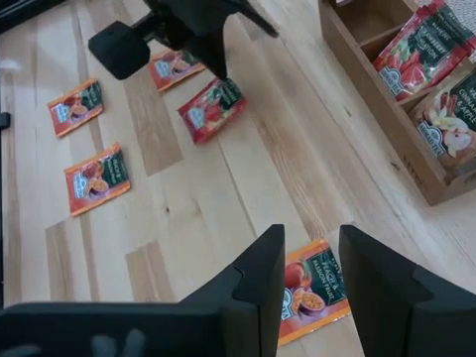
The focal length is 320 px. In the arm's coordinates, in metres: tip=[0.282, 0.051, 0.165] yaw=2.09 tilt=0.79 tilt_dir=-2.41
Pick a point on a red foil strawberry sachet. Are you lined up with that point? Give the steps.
Red foil strawberry sachet: pixel (433, 43)
Going straight down, the gripper lands at: (338, 286)
Gap right in the image ≈ 0.096 m
Gap up in the image ≈ 0.192 m
Image right, in the arm's axes = (cos(yaw), sin(yaw)) = (cos(2.09), sin(2.09)) = (-0.496, 0.868)
Image up, in the arm's axes = (-sin(yaw), cos(yaw)) = (-0.868, -0.496)
Move = gap right × image right + gap up × image up = 0.096 × (-0.496, 0.868) + 0.192 × (-0.868, -0.496) = (-0.214, -0.012) m
New position = tip + move = (0.282, 0.051) + (-0.214, -0.012) = (0.068, 0.039) m
Distance to move = √((-0.214)² + (-0.012)²) = 0.214 m
Lined up (within 0.02 m)? 0.214 ≥ 0.02, so no
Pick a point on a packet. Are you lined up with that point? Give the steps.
Packet: pixel (96, 178)
Going straight down, the gripper lands at: (338, 286)
Gap right in the image ≈ -0.267 m
Gap up in the image ≈ 0.121 m
Image right, in the arm's axes = (cos(yaw), sin(yaw)) = (cos(2.09), sin(2.09)) = (-0.496, 0.868)
Image up, in the arm's axes = (-sin(yaw), cos(yaw)) = (-0.868, -0.496)
Move = gap right × image right + gap up × image up = -0.267 × (-0.496, 0.868) + 0.121 × (-0.868, -0.496) = (0.027, -0.292) m
New position = tip + move = (0.282, 0.051) + (0.027, -0.292) = (0.309, -0.241) m
Distance to move = √(0.027² + (-0.292)²) = 0.293 m
Lined up (within 0.02 m)? 0.293 ≥ 0.02, so no
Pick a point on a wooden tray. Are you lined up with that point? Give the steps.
Wooden tray: pixel (361, 23)
Going straight down, the gripper lands at: (338, 286)
Gap right in the image ≈ 0.045 m
Gap up in the image ≈ 0.289 m
Image right, in the arm's axes = (cos(yaw), sin(yaw)) = (cos(2.09), sin(2.09)) = (-0.496, 0.868)
Image up, in the arm's axes = (-sin(yaw), cos(yaw)) = (-0.868, -0.496)
Move = gap right × image right + gap up × image up = 0.045 × (-0.496, 0.868) + 0.289 × (-0.868, -0.496) = (-0.273, -0.104) m
New position = tip + move = (0.282, 0.051) + (-0.273, -0.104) = (0.009, -0.053) m
Distance to move = √((-0.273)² + (-0.104)²) = 0.292 m
Lined up (within 0.02 m)? 0.292 ≥ 0.02, so no
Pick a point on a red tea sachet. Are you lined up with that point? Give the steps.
Red tea sachet: pixel (211, 109)
Going straight down, the gripper lands at: (338, 286)
Gap right in the image ≈ -0.131 m
Gap up in the image ≈ 0.194 m
Image right, in the arm's axes = (cos(yaw), sin(yaw)) = (cos(2.09), sin(2.09)) = (-0.496, 0.868)
Image up, in the arm's axes = (-sin(yaw), cos(yaw)) = (-0.868, -0.496)
Move = gap right × image right + gap up × image up = -0.131 × (-0.496, 0.868) + 0.194 × (-0.868, -0.496) = (-0.103, -0.210) m
New position = tip + move = (0.282, 0.051) + (-0.103, -0.210) = (0.179, -0.159) m
Distance to move = √((-0.103)² + (-0.210)²) = 0.234 m
Lined up (within 0.02 m)? 0.234 ≥ 0.02, so no
